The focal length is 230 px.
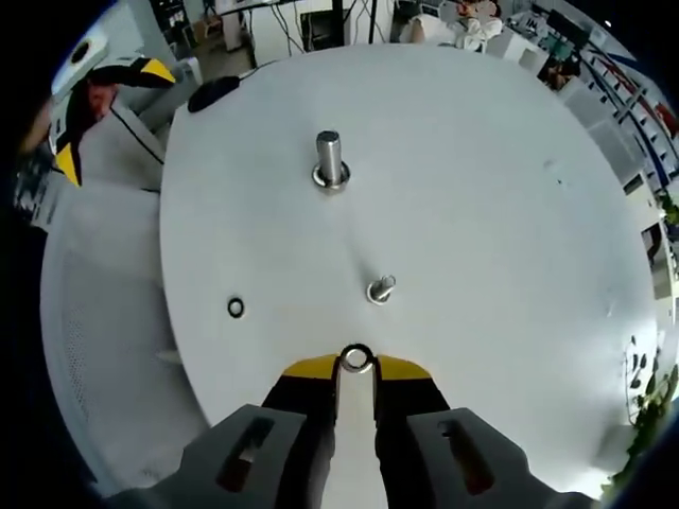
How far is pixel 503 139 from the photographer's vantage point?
0.254 m

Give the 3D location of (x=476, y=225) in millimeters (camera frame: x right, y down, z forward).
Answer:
(138, -37, 210)

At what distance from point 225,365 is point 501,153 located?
0.428m

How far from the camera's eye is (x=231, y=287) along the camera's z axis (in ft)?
0.631

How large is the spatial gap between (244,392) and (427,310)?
0.602 ft

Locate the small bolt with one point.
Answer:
[380,287]

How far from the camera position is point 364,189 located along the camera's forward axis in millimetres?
220

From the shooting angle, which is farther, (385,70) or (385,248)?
(385,70)

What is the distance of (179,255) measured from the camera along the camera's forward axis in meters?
0.202

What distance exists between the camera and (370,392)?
16.7 centimetres

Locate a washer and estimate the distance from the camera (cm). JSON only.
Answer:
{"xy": [355, 358], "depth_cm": 12.4}

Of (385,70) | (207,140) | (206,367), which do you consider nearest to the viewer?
(206,367)

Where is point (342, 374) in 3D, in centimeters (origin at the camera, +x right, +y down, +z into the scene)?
(-0.4, 9.7, 17.2)

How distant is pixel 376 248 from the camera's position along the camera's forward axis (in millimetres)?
203

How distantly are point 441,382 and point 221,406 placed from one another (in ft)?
0.691

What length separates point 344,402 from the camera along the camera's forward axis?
6.50 inches

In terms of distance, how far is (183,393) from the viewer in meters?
0.159

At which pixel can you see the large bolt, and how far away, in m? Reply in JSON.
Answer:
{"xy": [330, 159], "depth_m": 0.174}

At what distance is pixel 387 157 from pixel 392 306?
162 millimetres

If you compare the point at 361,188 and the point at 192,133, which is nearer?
the point at 361,188
